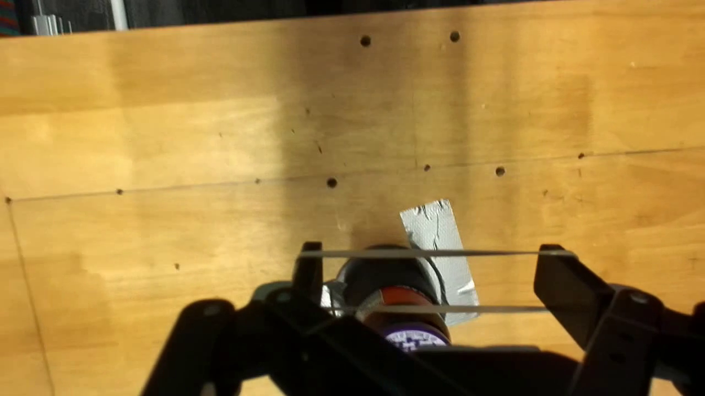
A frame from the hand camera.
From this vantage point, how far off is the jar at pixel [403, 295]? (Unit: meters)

The jar at pixel [403, 295] sits about 0.314 m away.

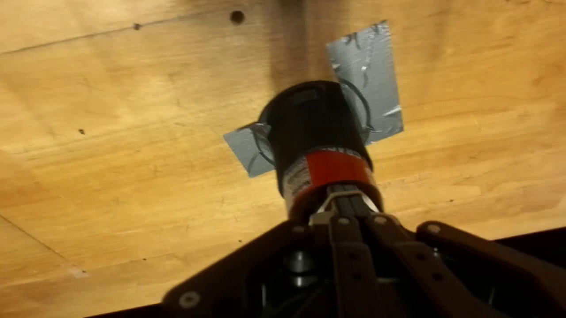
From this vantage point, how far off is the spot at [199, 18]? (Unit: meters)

The spot at [199, 18] sits about 0.231 m away.

